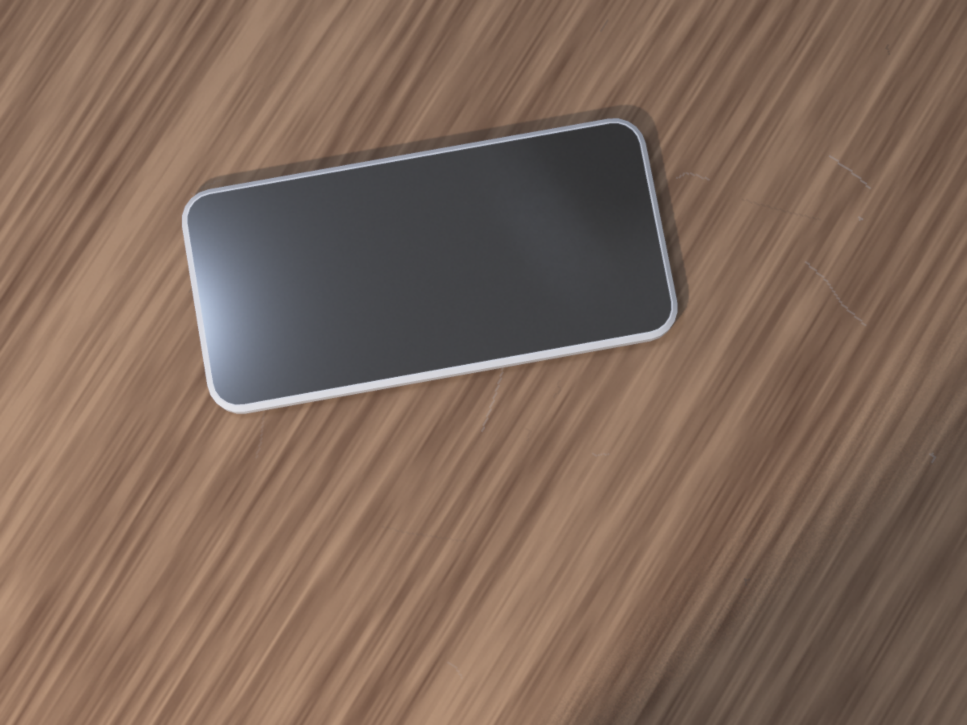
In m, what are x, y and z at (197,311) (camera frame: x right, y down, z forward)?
(-0.089, -0.016, 0.580)

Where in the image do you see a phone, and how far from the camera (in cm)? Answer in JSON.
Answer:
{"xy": [428, 266], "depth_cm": 58.1}

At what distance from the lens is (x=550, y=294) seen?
579mm

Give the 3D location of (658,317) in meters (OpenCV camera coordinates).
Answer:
(0.054, -0.014, 0.578)

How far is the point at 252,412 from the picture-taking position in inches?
22.85

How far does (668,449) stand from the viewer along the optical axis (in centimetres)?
58.0

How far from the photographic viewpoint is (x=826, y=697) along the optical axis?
1.865ft

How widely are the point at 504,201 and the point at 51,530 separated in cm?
17.3

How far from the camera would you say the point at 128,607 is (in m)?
0.57

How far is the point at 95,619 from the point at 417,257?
149mm

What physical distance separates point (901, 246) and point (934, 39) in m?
0.07

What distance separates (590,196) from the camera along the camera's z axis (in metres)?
0.58

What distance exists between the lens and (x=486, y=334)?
57.7cm

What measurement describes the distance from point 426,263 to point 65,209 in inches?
4.60

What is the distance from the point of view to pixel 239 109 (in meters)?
0.60
